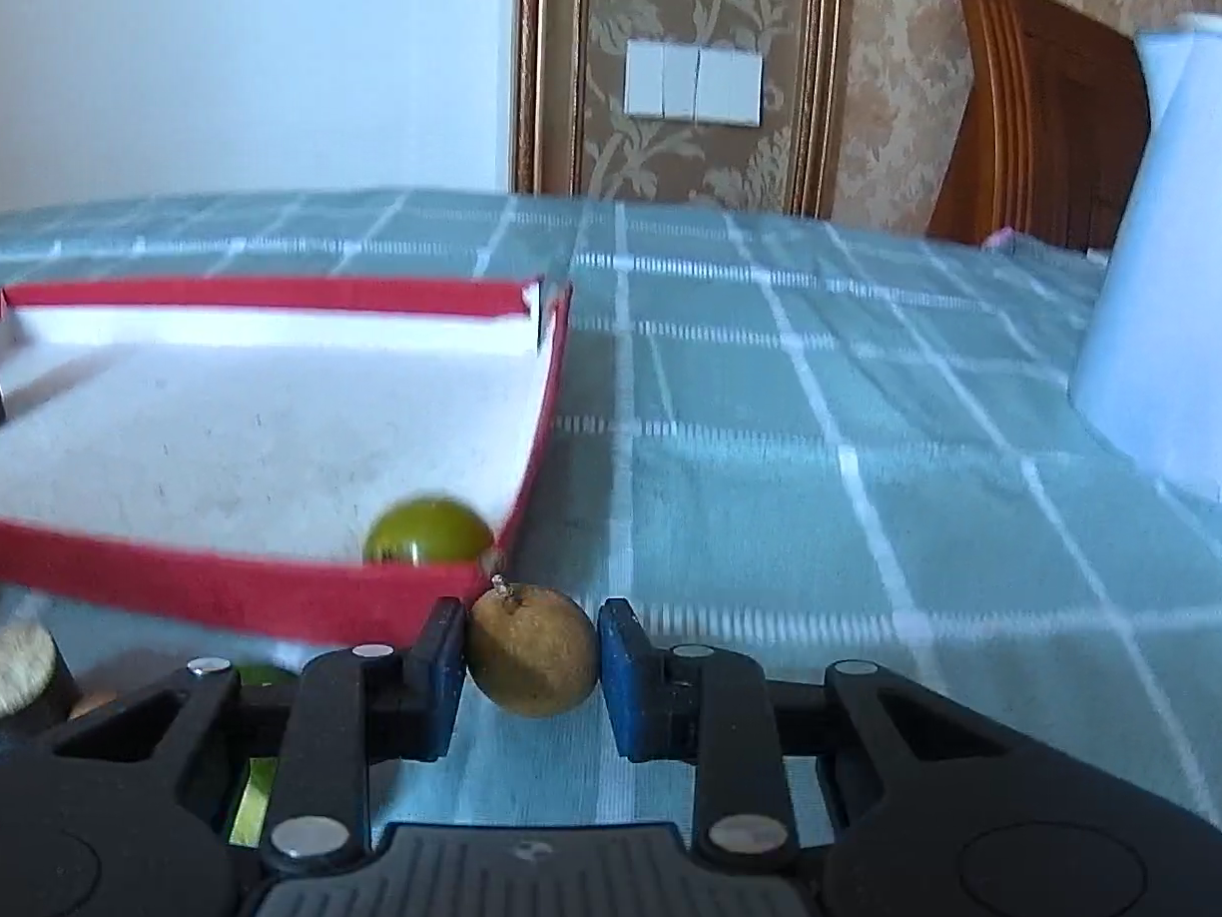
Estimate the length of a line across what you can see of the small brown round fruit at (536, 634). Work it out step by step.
Real span ≈ 2.4 cm
Edge pixels: (514, 714), (550, 589)
Span in pixels = √((550 − 514)² + (714 − 589)²) = 130 px
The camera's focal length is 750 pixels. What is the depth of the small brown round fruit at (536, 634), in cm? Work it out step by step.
Depth = focal length × real span ÷ span in pixels = 750 × 2.4 ÷ 130 = 13.8 cm
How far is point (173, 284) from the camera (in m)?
0.341
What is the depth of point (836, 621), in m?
0.203
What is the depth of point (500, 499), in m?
0.245
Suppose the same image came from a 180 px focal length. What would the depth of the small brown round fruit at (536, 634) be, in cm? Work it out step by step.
Depth = focal length × real span ÷ span in pixels = 180 × 2.4 ÷ 130 = 3.3 cm
